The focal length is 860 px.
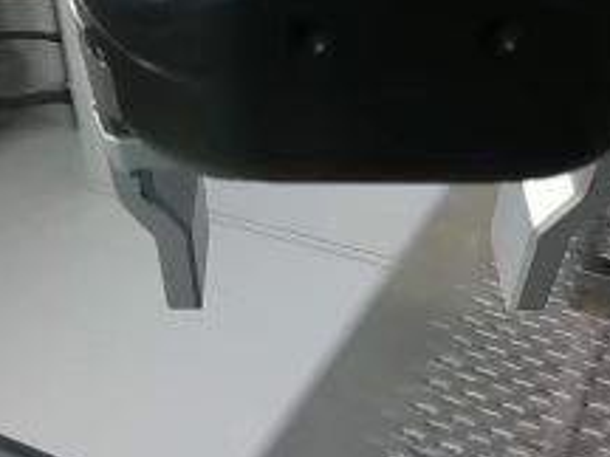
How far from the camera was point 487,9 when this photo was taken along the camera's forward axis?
79mm

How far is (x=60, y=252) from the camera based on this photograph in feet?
5.75

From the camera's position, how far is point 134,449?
1.33 meters

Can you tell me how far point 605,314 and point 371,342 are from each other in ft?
0.54

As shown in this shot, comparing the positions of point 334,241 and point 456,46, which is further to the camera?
point 334,241

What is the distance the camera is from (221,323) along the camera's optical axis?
1.57 metres

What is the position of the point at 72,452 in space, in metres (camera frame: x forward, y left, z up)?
(1.330, 0.363, -0.350)

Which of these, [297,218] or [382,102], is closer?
[382,102]

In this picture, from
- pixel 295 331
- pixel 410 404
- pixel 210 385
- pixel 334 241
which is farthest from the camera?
pixel 334 241

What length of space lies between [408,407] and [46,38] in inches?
70.90

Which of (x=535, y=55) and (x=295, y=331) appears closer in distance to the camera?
(x=535, y=55)

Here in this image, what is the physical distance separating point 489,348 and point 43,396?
110.5cm

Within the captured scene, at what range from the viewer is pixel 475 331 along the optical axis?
1.633 feet

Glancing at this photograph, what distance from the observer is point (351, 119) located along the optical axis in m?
0.09

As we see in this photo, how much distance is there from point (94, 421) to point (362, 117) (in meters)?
1.38

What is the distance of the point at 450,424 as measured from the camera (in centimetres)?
43.8

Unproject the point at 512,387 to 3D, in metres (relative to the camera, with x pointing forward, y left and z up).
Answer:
(0.461, -0.111, -0.085)

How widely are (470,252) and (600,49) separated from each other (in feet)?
1.60

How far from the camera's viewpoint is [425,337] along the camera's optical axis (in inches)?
19.42

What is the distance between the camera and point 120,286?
1.66m

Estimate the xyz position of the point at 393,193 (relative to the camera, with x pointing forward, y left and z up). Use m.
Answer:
(1.628, -0.168, 0.067)

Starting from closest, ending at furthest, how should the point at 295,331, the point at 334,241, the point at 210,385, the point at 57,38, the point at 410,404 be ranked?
the point at 410,404
the point at 210,385
the point at 295,331
the point at 334,241
the point at 57,38

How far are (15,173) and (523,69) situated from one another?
205.4 cm
